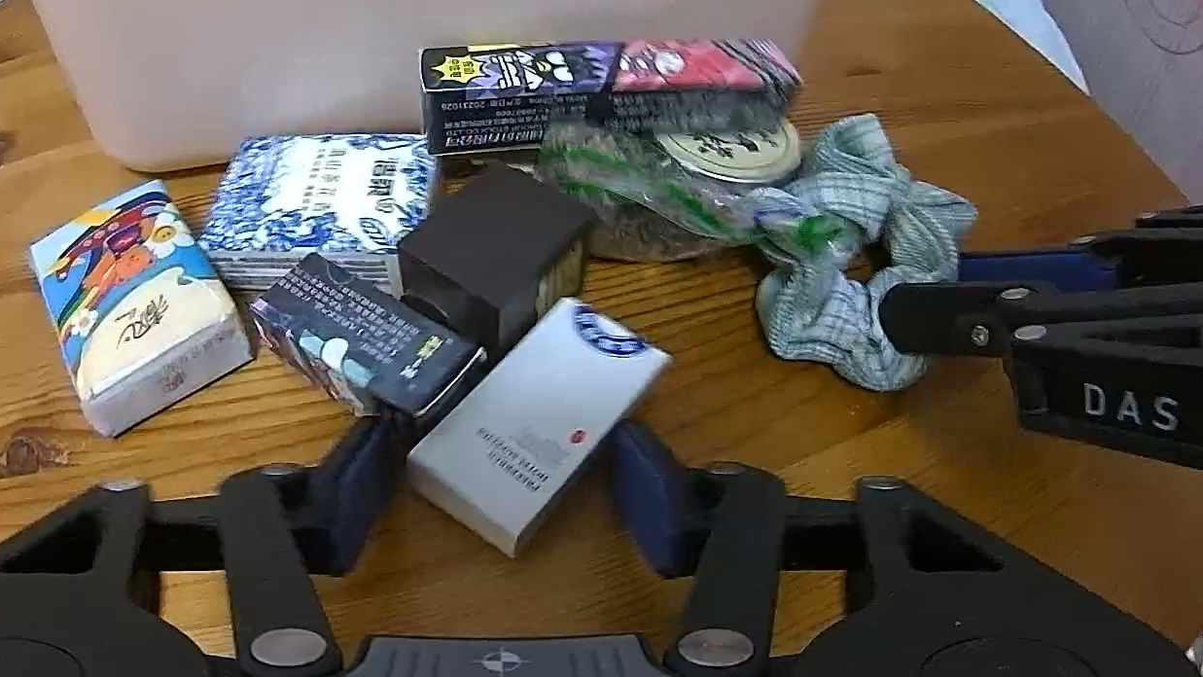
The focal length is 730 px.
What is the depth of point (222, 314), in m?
0.168
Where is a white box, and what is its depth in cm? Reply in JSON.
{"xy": [517, 441], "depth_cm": 14.9}
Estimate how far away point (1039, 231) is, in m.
0.224
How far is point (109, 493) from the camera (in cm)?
8.8
